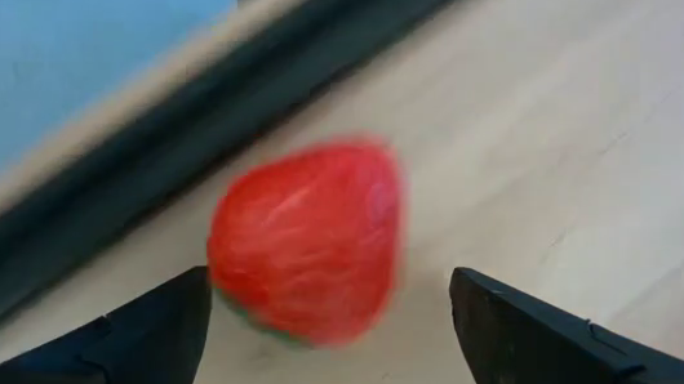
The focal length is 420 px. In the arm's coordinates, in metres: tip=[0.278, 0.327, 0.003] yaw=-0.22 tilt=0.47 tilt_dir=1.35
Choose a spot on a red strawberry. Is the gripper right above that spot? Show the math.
Red strawberry: pixel (305, 239)
Going straight down, the gripper lands at: (331, 288)
Error right in the image: about -0.007 m
Error up in the image: about 0.012 m
Image right, in the arm's axes = (cos(yaw), sin(yaw)) = (cos(-0.22), sin(-0.22)) = (0.976, -0.218)
Image up, in the arm's axes = (-sin(yaw), cos(yaw)) = (0.218, 0.976)
Move = error right * image right + error up * image up = -0.007 * (0.976, -0.218) + 0.012 * (0.218, 0.976) = (-0.004, 0.013) m
Target = tip + move = (0.278, 0.327) + (-0.004, 0.013) = (0.274, 0.340) m
Distance to move = sqrt((-0.004)^2 + 0.013^2) = 0.014 m
Lined up (within 0.02 m)? 0.014 < 0.02, so yes
